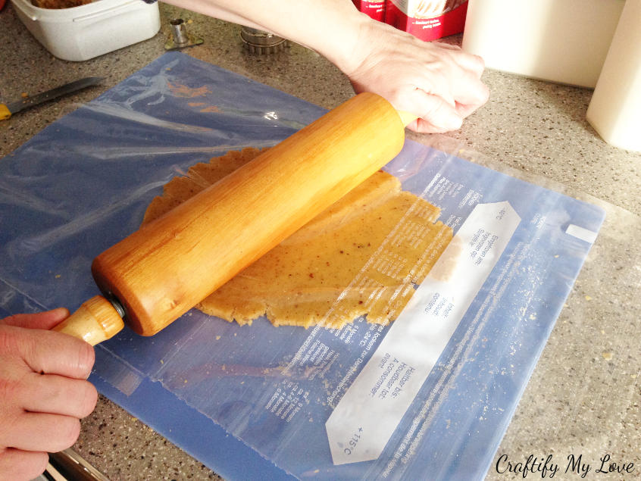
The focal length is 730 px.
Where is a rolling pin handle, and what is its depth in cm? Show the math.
Pixel: (94, 320)
Endpoints: (53, 329), (123, 312)
Size in pixels = √((123 − 53)² + (329 − 312)²) = 72 px
Real size ≈ 4.7 cm
Depth = focal length × real size / size in pixels = 730 × 4.7 / 72 = 47.7 cm
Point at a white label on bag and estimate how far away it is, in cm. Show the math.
Pixel: (418, 338)
Endpoints: (336, 463), (504, 201)
Size in pixels = √((504 − 336)² + (463 − 201)²) = 311 px
Real size ≈ 21.9 cm
Depth = focal length × real size / size in pixels = 730 × 21.9 / 311 = 51.4 cm
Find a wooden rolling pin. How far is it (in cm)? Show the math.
Pixel: (237, 220)
Endpoints: (67, 332), (407, 114)
Size in pixels = √((407 − 67)² + (332 − 114)²) = 404 px
Real size ≈ 28.6 cm
Depth = focal length × real size / size in pixels = 730 × 28.6 / 404 = 51.7 cm
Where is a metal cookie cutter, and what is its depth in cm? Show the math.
Pixel: (261, 41)
Endpoints: (240, 35), (286, 46)
Size in pixels = √((286 − 240)² + (46 − 35)²) = 47 px
Real size ≈ 4.8 cm
Depth = focal length × real size / size in pixels = 730 × 4.8 / 47 = 74.6 cm
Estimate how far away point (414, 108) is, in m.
0.616
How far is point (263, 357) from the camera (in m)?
0.512
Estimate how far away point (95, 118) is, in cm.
68.2
